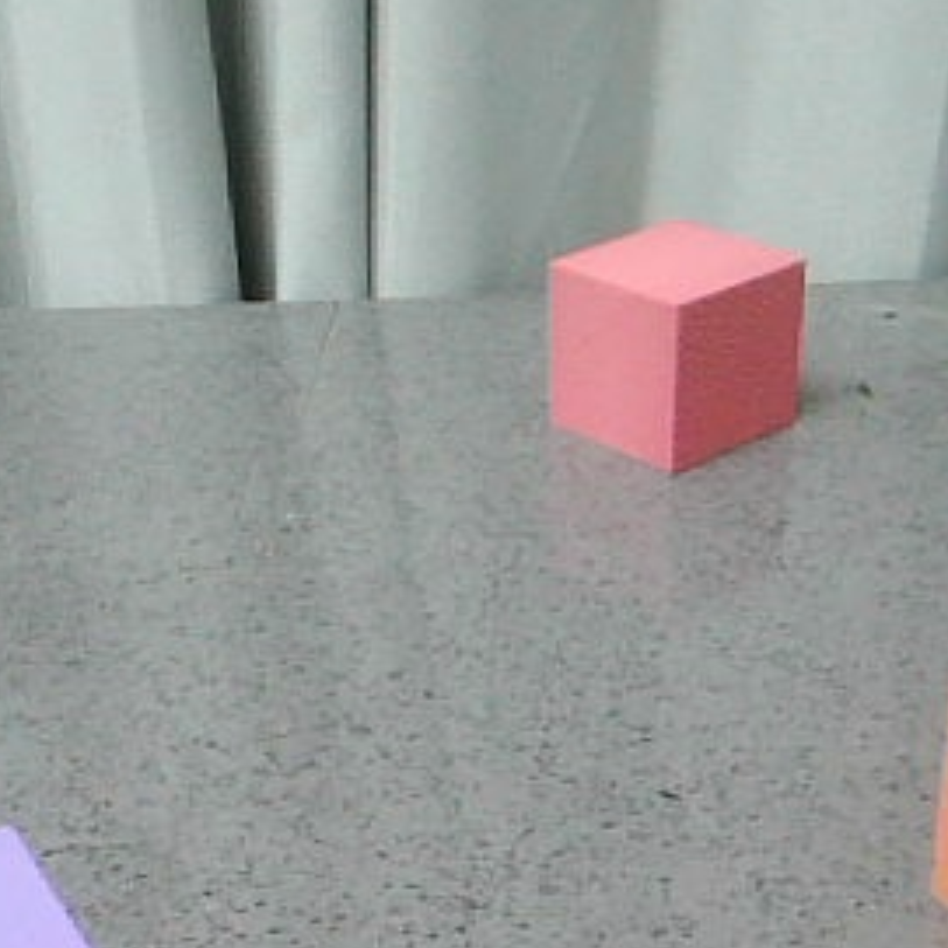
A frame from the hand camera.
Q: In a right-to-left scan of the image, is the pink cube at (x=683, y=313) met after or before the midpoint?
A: before
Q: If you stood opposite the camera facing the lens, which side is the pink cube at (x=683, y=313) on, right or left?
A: left
